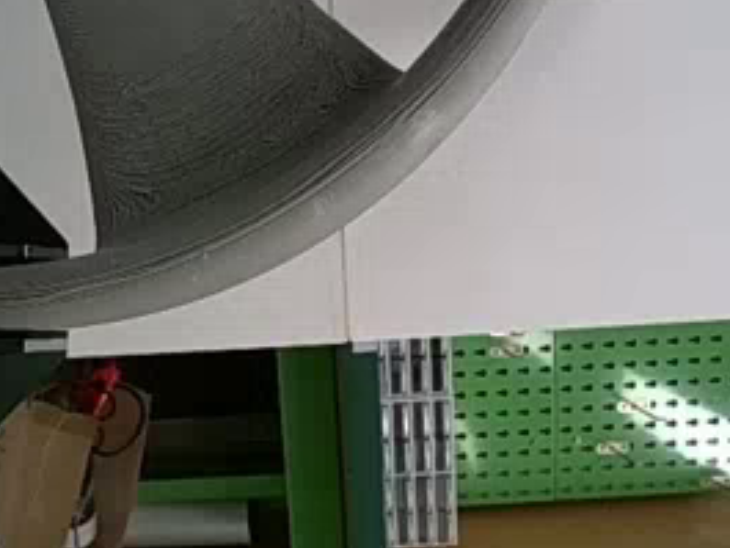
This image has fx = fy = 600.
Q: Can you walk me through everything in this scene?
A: A grey, curved rim with a wide ridged section joined to it fills the upper left, in front of a large white surface made of panels. Below the white surface are a green board full of holes, a rack of small compartments and a green upright post. At the lower left there are brown cardboard-like pieces with something red above them.
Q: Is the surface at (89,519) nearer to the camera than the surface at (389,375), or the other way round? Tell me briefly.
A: Should be the surface at (89,519).
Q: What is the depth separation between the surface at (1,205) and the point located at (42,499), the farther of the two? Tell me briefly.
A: By about 63.9 centimetres.
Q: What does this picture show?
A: It shows part of a grey, wheel-like object in front of a white surface, with green workshop-style furniture beyond it.
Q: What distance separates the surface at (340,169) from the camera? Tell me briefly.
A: Roughly 11.8 centimetres.
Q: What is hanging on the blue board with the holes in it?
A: The board with the holes is green, not blue, and a few small hook-like pieces are on it.
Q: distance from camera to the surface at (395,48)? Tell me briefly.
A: Close to 45.6 centimetres.
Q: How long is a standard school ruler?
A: About 30 centimetres
